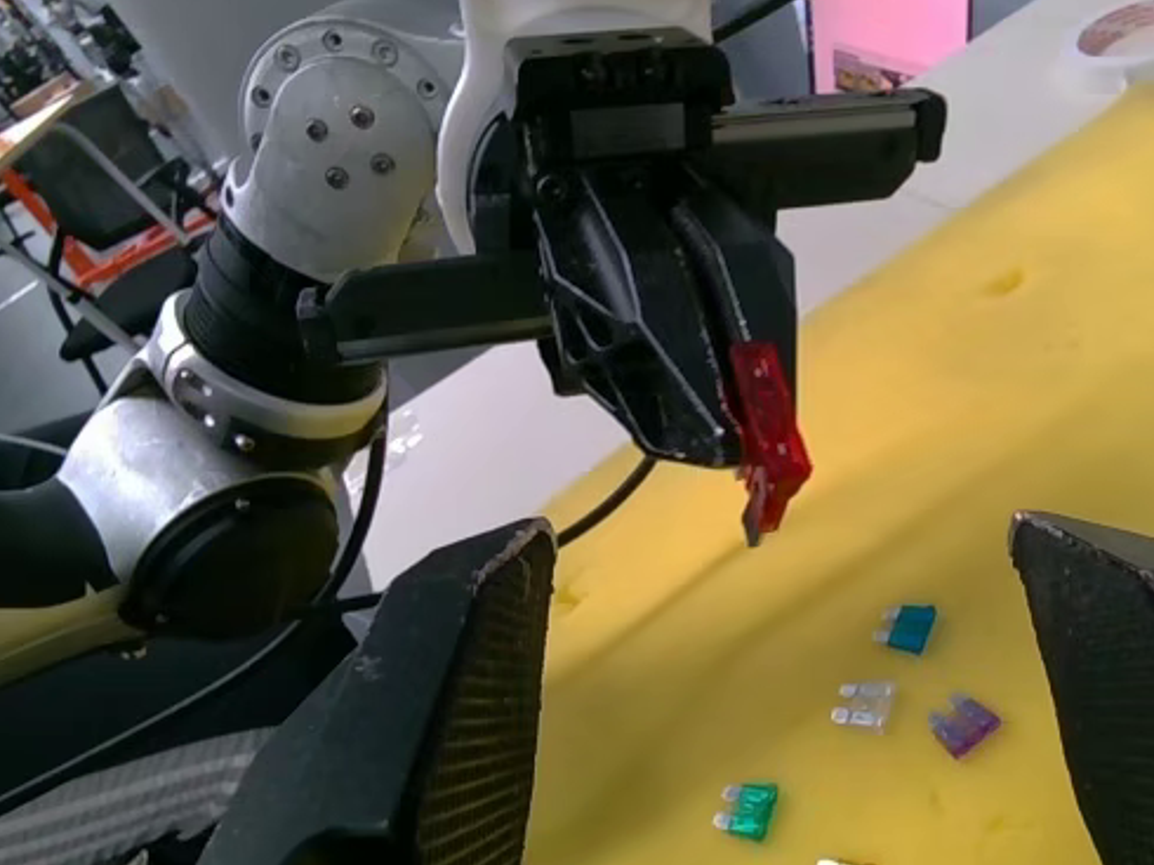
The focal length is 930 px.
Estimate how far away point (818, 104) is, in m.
0.182
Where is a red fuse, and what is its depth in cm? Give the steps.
Location: (761, 437)
Edges: (765, 343), (780, 521)
Apparent span = sqrt((780 - 765)^2 + (521 - 343)^2) = 179 px
Physical span: about 2.2 cm
Distance from the camera = focal length * physical span / apparent span = 930 * 2.2 / 179 = 11.4 cm
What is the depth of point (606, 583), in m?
0.400
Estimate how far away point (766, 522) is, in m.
0.113
